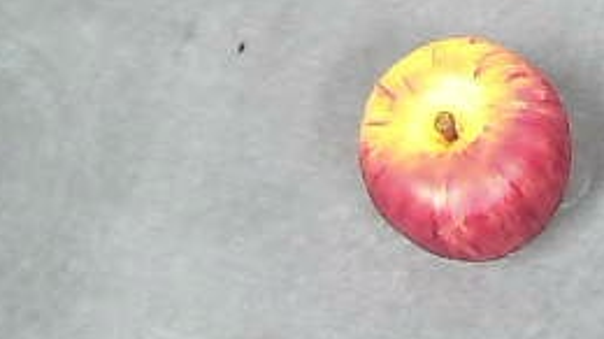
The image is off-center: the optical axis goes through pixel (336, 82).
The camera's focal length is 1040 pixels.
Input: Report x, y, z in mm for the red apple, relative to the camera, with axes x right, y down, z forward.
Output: [42, 21, 330]
